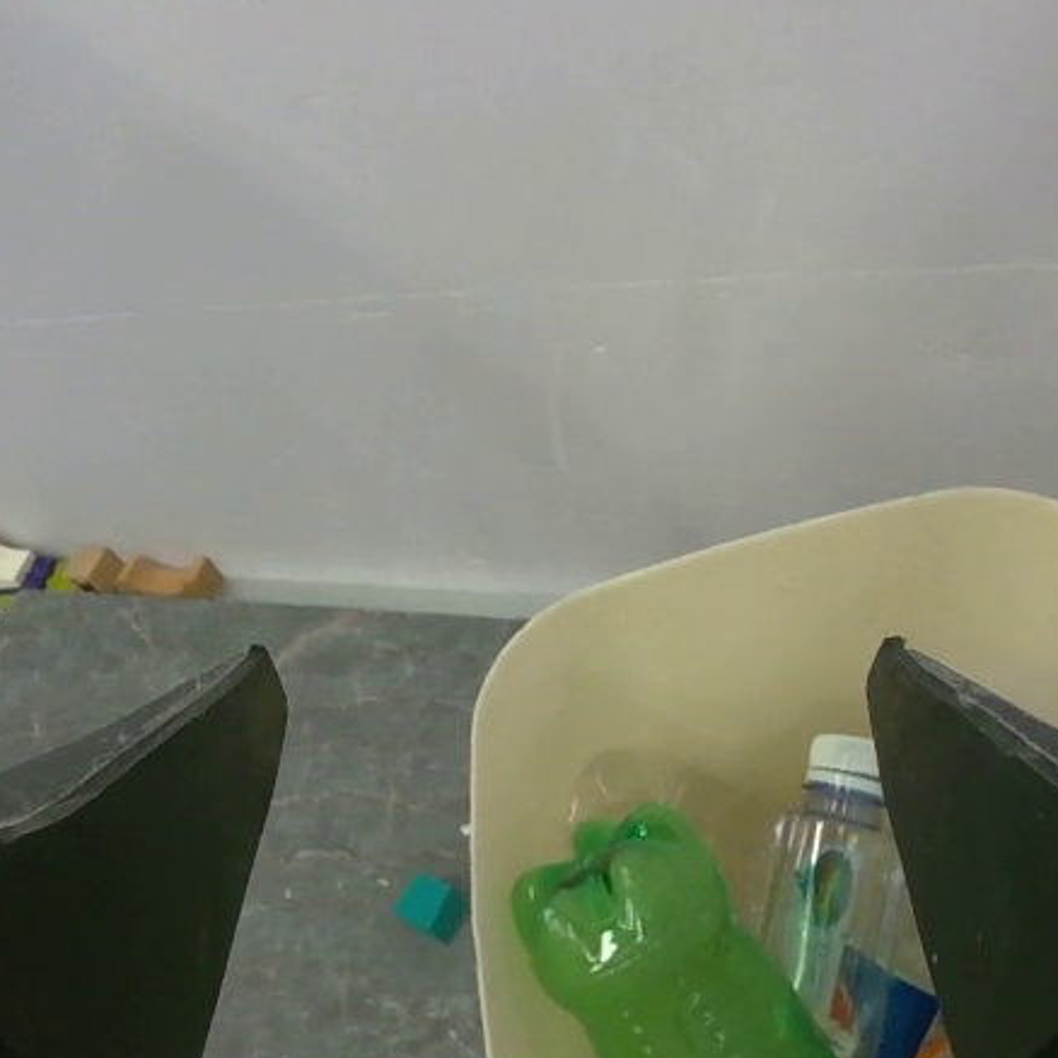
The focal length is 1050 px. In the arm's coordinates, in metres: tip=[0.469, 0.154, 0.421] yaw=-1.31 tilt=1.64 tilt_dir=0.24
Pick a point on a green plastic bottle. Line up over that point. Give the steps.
Green plastic bottle: pixel (650, 962)
Spot straight below the gripper: (742, 1056)
Offset right in the picture ≈ -0.019 m
Offset up in the picture ≈ 0.018 m
Picture right, in the arm's axes = (cos(yaw), sin(yaw)) = (cos(-1.31), sin(-1.31)) = (0.258, -0.966)
Picture up, in the arm's axes = (-sin(yaw), cos(yaw)) = (0.966, 0.258)
Move = offset right · picture right + offset up · picture up = -0.019 · (0.258, -0.966) + 0.018 · (0.966, 0.258) = (0.012, 0.023) m
Target = tip + move = (0.469, 0.154) + (0.012, 0.023) = (0.481, 0.177) m
Length of the move = √(0.012² + 0.023²) = 0.026 m
Lined up before moving (within 0.02 m)? 0.026 ≥ 0.02, so no
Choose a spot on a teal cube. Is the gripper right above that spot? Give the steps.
Teal cube: pixel (428, 907)
Spot straight below the gripper: (742, 1056)
Offset right in the picture ≈ -0.179 m
Offset up in the picture ≈ 0.151 m
Picture right, in the arm's axes = (cos(yaw), sin(yaw)) = (cos(-1.31), sin(-1.31)) = (0.258, -0.966)
Picture up, in the arm's axes = (-sin(yaw), cos(yaw)) = (0.966, 0.258)
Move = offset right · picture right + offset up · picture up = -0.179 · (0.258, -0.966) + 0.151 · (0.966, 0.258) = (0.100, 0.212) m
Target = tip + move = (0.469, 0.154) + (0.100, 0.212) = (0.569, 0.366) m
Length of the move = √(0.100² + 0.212²) = 0.234 m
Lined up (within 0.02 m)? 0.234 ≥ 0.02, so no
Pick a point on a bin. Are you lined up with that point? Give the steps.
Bin: pixel (699, 660)
Spot straight below the gripper: (742, 1056)
Offset right in the picture ≈ -0.003 m
Offset up in the picture ≈ 0.143 m
Picture right, in the arm's axes = (cos(yaw), sin(yaw)) = (cos(-1.31), sin(-1.31)) = (0.258, -0.966)
Picture up, in the arm's axes = (-sin(yaw), cos(yaw)) = (0.966, 0.258)
Move = offset right · picture right + offset up · picture up = -0.003 · (0.258, -0.966) + 0.143 · (0.966, 0.258) = (0.137, 0.040) m
Target = tip + move = (0.469, 0.154) + (0.137, 0.040) = (0.606, 0.194) m
Length of the move = √(0.137² + 0.040²) = 0.143 m
Lined up (within 0.02 m)? 0.143 ≥ 0.02, so no
